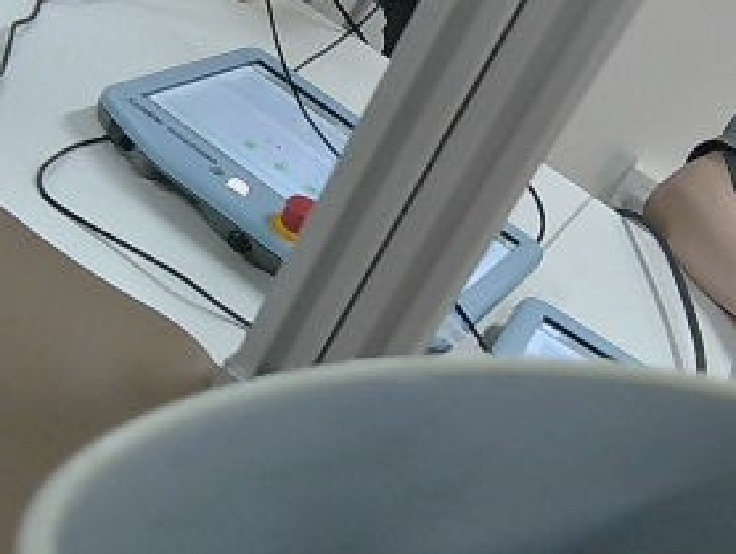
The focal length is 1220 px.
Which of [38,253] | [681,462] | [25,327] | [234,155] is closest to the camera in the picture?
[681,462]

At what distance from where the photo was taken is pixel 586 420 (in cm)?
14.2

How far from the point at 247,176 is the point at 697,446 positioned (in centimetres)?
70.8

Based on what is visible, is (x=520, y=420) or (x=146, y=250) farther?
(x=146, y=250)

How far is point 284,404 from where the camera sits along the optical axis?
140 millimetres

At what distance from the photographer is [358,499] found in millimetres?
145

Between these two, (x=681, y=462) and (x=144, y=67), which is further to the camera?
(x=144, y=67)

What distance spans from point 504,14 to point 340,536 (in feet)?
0.92

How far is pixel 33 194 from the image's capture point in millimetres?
760

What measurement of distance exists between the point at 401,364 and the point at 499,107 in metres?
0.28

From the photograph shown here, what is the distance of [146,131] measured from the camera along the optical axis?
2.694ft

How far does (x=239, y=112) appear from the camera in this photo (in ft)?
2.96

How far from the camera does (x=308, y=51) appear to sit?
1123mm

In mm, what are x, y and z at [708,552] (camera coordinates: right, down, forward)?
(38, 31, 137)

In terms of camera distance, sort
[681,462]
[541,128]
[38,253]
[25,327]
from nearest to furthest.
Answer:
[681,462], [541,128], [25,327], [38,253]

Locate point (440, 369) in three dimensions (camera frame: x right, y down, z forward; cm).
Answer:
(0.9, 1.1, 14.3)

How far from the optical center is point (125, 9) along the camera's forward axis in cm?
102.6

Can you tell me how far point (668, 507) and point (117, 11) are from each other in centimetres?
94.2

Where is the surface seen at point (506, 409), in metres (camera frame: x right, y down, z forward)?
(0.016, 0.016, 0.144)

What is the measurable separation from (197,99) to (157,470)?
78.0cm

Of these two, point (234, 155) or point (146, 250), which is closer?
point (146, 250)

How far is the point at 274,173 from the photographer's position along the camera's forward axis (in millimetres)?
853
